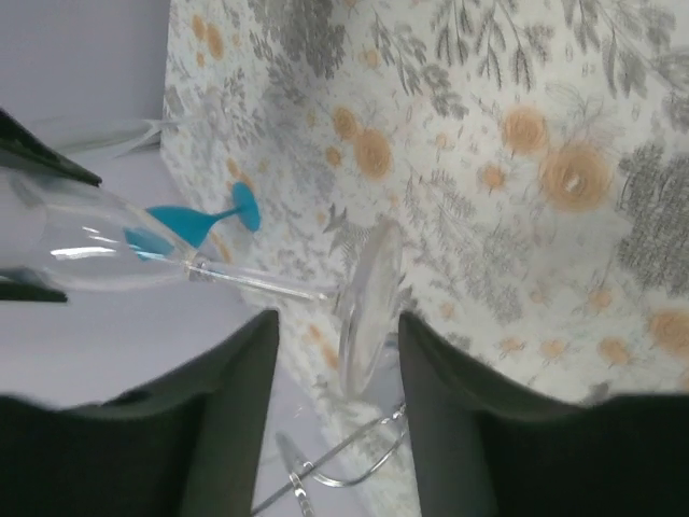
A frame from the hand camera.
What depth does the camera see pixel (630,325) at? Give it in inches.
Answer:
Approx. 10.0 inches.
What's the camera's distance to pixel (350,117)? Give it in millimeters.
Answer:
Approx. 373 millimeters.
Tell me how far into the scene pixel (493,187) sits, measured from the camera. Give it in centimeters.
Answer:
Approx. 29.1 centimeters.
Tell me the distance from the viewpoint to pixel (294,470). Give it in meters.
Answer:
Approx. 0.688 meters.
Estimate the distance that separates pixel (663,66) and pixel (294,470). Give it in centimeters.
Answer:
Approx. 69.7 centimeters.
